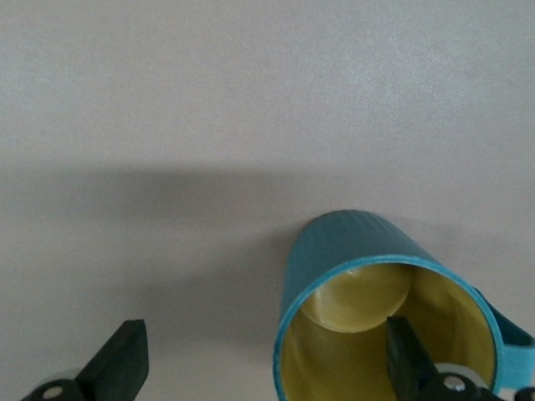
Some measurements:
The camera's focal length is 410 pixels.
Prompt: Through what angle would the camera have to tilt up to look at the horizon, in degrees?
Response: 79 deg

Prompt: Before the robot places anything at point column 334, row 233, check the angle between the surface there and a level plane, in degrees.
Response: 90 deg

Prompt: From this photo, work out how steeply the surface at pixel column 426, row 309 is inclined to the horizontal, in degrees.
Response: 85 deg

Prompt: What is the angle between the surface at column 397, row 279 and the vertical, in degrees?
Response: 87 deg

